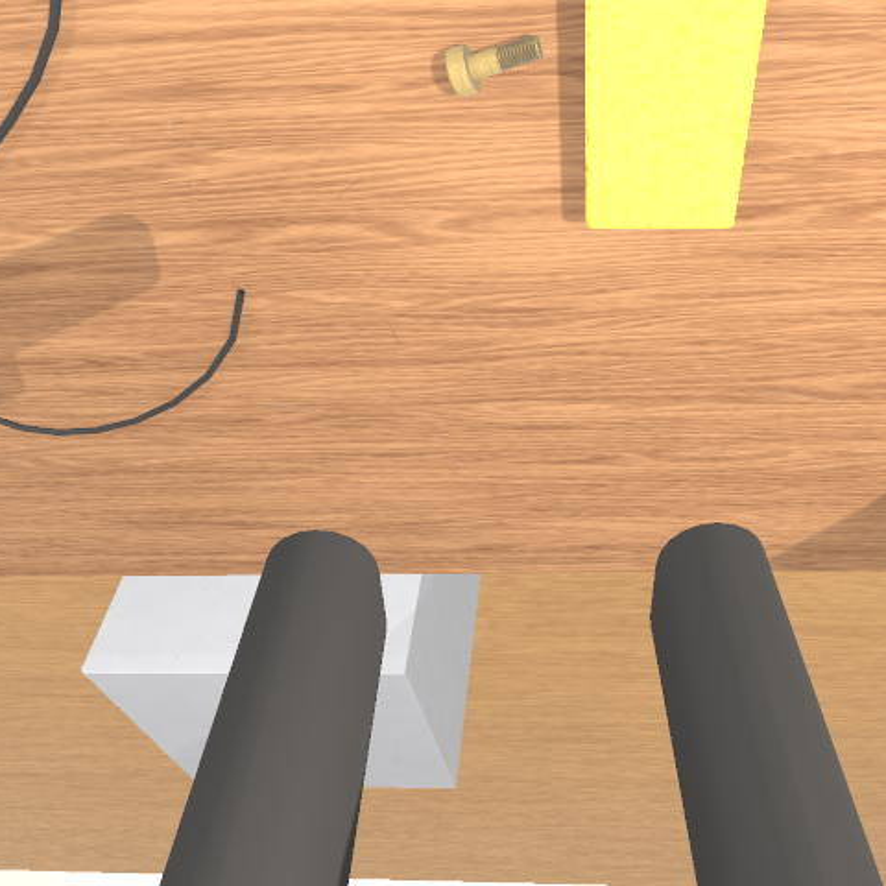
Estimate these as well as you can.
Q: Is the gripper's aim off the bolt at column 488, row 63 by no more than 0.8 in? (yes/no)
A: yes
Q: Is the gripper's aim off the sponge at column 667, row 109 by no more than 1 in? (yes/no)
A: no
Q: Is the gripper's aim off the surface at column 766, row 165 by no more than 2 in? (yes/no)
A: no
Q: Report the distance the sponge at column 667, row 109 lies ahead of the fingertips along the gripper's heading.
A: 28.1 cm
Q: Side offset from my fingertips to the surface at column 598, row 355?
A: right by 4.5 cm
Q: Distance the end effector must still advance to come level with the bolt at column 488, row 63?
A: 29.7 cm
